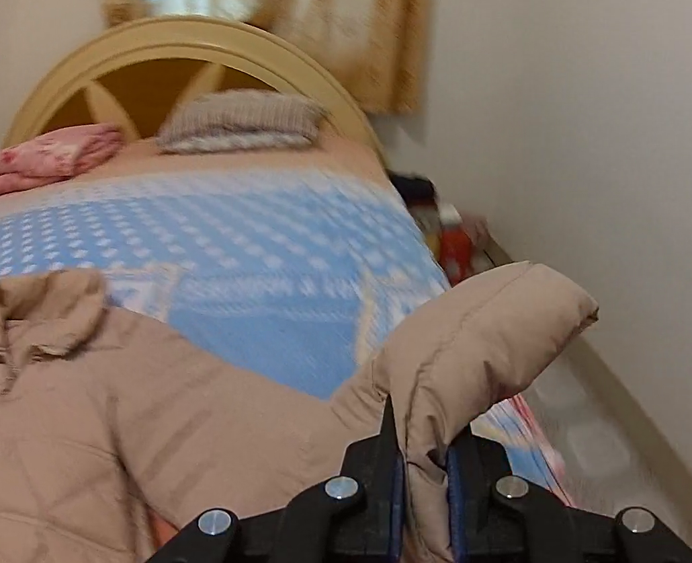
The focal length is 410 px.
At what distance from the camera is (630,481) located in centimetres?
82.2

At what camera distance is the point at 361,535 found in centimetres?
6.7

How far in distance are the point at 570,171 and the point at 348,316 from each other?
115.1cm

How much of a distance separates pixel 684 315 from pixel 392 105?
1.318 metres

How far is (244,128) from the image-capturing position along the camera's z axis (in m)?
1.322

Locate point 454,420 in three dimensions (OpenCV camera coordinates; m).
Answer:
(0.025, 0.033, 0.091)

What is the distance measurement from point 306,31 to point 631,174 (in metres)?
1.307

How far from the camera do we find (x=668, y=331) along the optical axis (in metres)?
0.838

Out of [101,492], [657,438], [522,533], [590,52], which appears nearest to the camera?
[522,533]

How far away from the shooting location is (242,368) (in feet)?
1.269

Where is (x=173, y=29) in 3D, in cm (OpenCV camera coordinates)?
(-74.4, -100.2, 133.3)

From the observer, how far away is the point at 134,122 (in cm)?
149.3

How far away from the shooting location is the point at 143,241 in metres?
0.694

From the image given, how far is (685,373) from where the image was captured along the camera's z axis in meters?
0.766

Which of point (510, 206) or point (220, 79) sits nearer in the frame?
point (220, 79)

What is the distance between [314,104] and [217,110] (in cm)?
36.2

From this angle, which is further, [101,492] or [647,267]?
[647,267]
